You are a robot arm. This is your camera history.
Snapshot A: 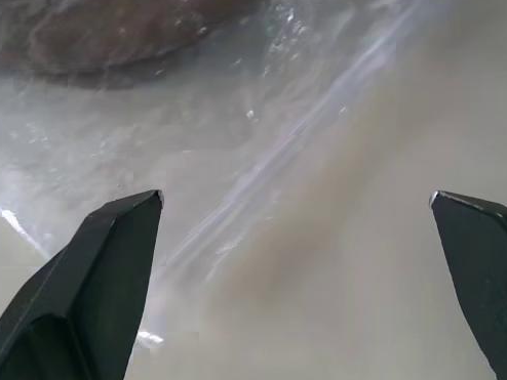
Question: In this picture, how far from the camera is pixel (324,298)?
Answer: 11.8 centimetres

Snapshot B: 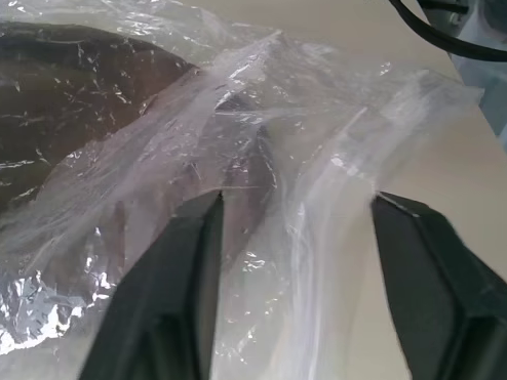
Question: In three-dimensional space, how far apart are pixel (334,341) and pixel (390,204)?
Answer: 9.0 centimetres

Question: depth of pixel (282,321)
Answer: 16.4 centimetres

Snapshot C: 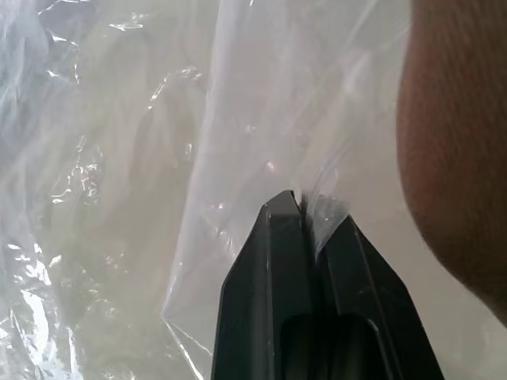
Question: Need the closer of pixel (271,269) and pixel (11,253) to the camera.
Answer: pixel (271,269)

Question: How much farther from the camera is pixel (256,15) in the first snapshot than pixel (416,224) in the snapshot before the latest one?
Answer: 9.6 centimetres

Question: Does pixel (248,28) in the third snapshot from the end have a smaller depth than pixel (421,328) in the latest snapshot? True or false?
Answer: false

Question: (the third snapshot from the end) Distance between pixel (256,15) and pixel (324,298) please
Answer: 12.4 centimetres

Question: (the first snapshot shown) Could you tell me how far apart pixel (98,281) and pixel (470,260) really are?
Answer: 7.4 centimetres

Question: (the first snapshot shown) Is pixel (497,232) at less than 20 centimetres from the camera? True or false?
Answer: true

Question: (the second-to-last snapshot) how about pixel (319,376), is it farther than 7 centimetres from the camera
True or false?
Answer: true

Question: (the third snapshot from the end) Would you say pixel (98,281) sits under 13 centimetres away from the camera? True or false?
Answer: true

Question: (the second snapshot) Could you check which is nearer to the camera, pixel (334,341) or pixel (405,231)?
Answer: pixel (405,231)

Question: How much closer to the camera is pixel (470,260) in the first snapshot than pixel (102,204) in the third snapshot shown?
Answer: 7.2 centimetres

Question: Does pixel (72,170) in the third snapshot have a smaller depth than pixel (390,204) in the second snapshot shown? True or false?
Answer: false

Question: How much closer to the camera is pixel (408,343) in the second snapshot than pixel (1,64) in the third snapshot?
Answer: 8.3 centimetres

